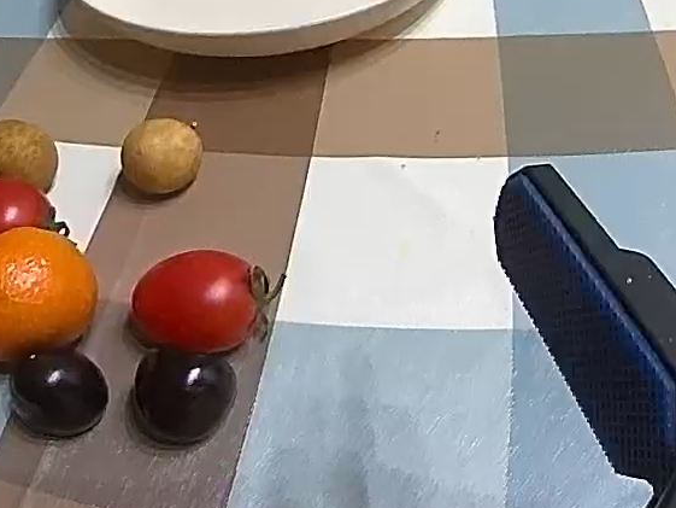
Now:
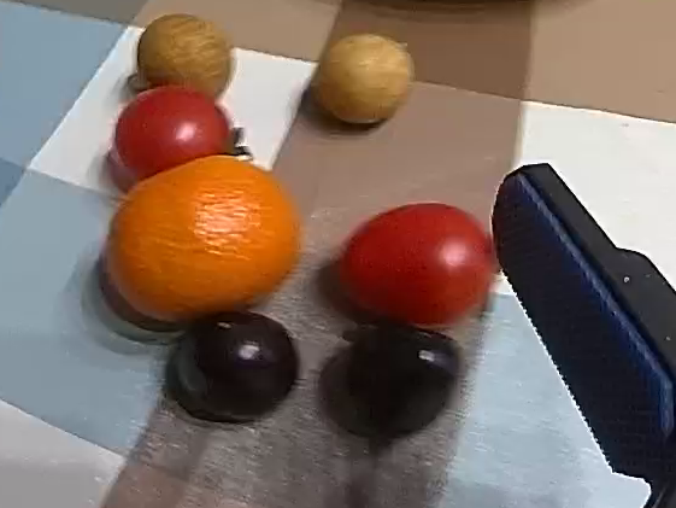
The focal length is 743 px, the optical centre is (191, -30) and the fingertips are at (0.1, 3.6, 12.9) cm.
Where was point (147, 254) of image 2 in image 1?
out of view
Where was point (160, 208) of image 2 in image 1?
out of view
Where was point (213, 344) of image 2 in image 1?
[29, 374]
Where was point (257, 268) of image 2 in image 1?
[51, 310]
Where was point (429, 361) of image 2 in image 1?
[198, 377]
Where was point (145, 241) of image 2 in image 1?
out of view
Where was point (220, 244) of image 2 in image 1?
[18, 293]
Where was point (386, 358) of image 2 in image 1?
[162, 377]
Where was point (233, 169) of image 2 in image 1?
[30, 237]
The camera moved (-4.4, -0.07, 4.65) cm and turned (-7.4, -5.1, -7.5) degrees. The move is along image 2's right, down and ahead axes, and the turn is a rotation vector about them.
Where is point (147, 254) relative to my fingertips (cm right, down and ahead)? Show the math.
In image 1: out of view, so can't triangulate
Estimated depth ≈ 14.6 cm
Right of the camera ≈ -0.9 cm
Down from the camera ≈ 5.9 cm
Offset = (right, down, depth) - fingertips = (-0.9, 5.9, 14.6) - (0.1, 3.6, 12.9) = (-1.0, 2.3, 1.7) cm
Between the fingers? no
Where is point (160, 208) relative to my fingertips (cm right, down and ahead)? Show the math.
In image 1: out of view, so can't triangulate
Estimated depth ≈ 15.0 cm
Right of the camera ≈ -0.7 cm
Down from the camera ≈ 5.0 cm
Offset = (right, down, depth) - fingertips = (-0.7, 5.0, 15.0) - (0.1, 3.6, 12.9) = (-0.8, 1.4, 2.1) cm
Between the fingers? no
